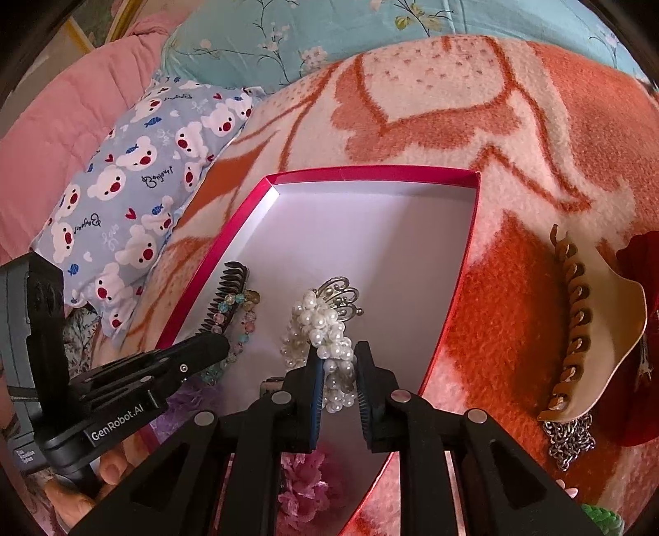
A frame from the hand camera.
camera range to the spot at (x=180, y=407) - 5.7 in
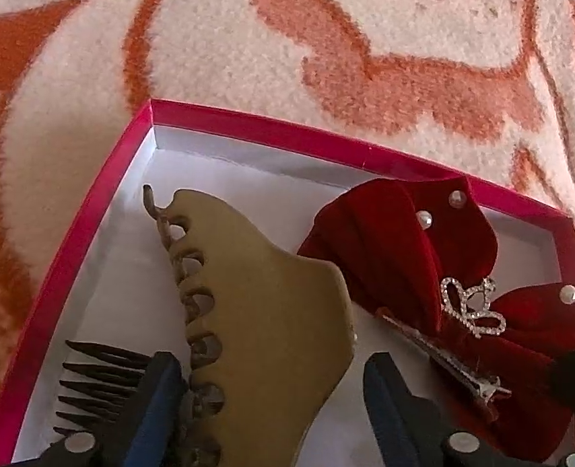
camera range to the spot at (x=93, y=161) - 6.8 in
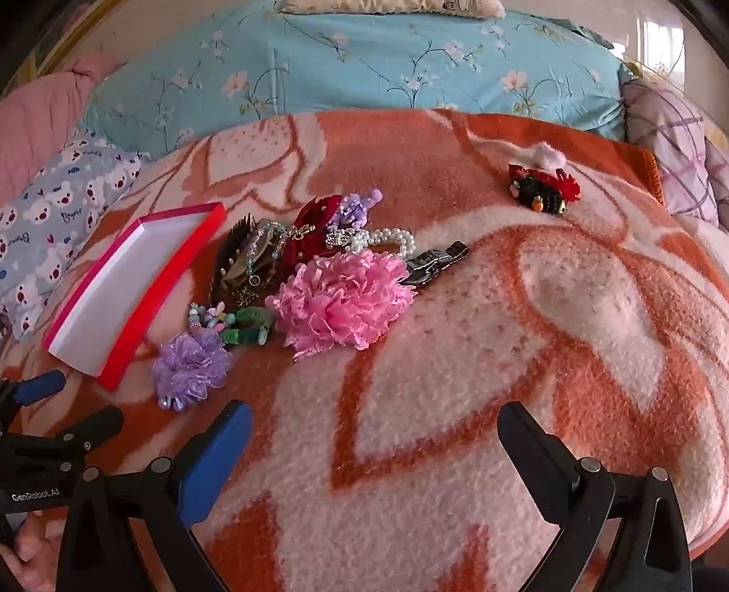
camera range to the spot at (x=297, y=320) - 7.5 in
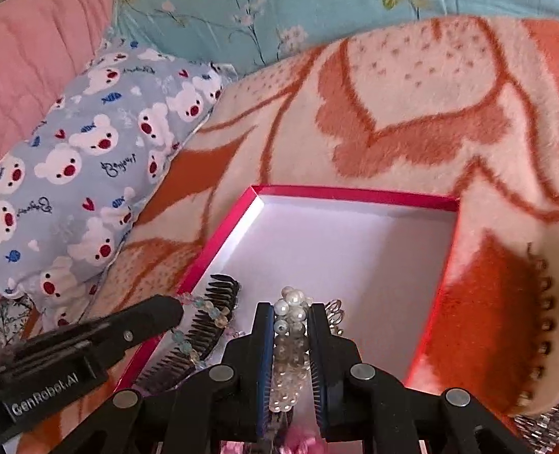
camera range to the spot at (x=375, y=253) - 9.3 in
